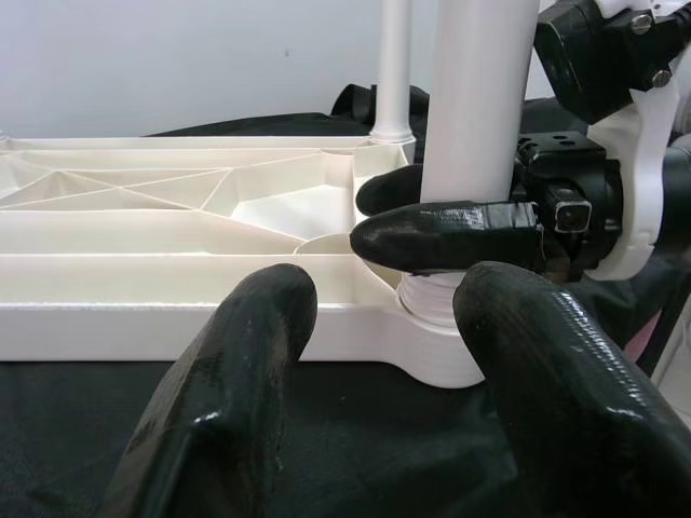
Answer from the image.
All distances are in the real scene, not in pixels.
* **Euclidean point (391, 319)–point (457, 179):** 7.4 centimetres
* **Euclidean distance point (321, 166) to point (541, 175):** 27.5 centimetres
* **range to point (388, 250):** 17.4 centimetres
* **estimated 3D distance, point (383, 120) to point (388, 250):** 30.6 centimetres
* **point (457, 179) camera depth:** 17.4 centimetres
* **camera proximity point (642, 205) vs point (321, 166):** point (642, 205)
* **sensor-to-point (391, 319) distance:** 20.9 centimetres
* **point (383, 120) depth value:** 44.6 centimetres
